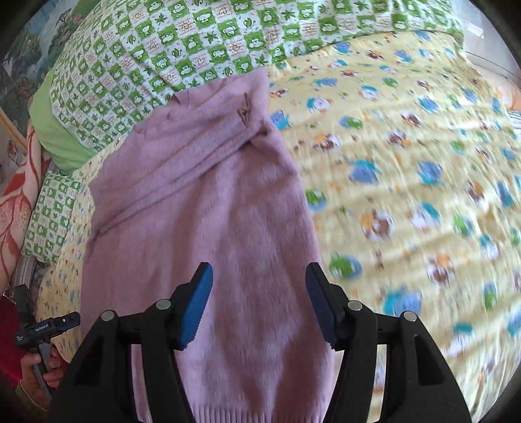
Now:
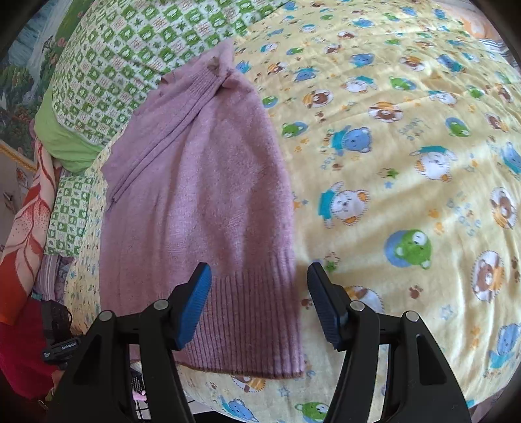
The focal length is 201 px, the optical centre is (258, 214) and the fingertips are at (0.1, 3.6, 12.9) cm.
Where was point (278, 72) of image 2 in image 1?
[328, 150]
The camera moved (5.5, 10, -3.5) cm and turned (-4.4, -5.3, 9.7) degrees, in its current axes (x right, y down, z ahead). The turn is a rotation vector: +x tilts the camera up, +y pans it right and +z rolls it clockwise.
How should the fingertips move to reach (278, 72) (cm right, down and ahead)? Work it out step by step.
In image 1: (328, 150)
Lens distortion: large, but it mostly cancels out here
With the camera's turn undone = (328, 150) rotated by (4.4, 5.3, -9.7) degrees = (338, 117)
Disparity in x = 338 - 278 = 60 px
Pixels from centre = 338 - 258 = 80 px
Depth = (focal length · move right - pixels from centre · move ahead) / disparity = (201 · 5.5 - 80 · (-3.5)) / 60 = (1105.5 - (-280)) / 60 = 1385.5 / 60 = 23.1 cm
Right of the camera ≈ 2.9 cm
Down from the camera ≈ -20.2 cm
Offset = (right, down, depth) - fingertips = (2.9, -20.2, 23.1) - (0.1, 3.6, 12.9) = (2.8, -23.8, 10.2) cm
Would the fingertips close on that exact spot? no
